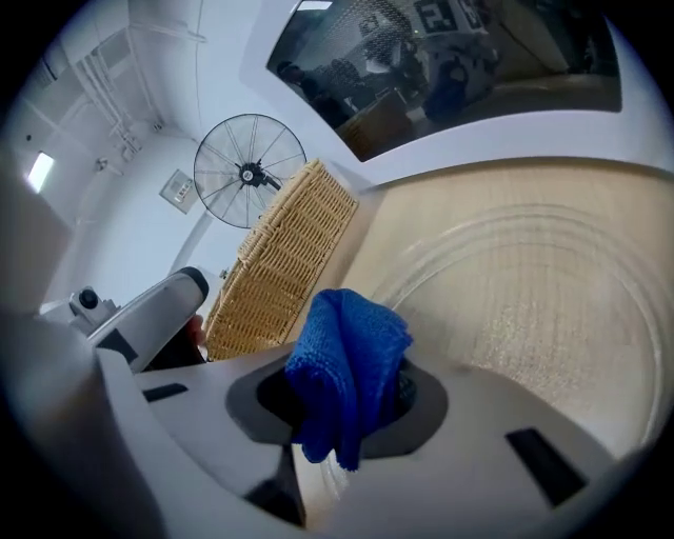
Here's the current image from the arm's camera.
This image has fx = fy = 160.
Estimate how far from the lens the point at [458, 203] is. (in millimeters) Roughly 124 millimeters from the viewpoint.
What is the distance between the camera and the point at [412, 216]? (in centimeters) The point at [412, 216] sits about 15.9 centimeters away.
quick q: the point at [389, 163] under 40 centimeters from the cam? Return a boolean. True
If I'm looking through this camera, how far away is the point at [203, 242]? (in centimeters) 204.5 centimeters, roughly.
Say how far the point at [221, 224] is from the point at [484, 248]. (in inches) About 115.7 inches.
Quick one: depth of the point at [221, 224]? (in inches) The point at [221, 224] sits about 85.8 inches away.
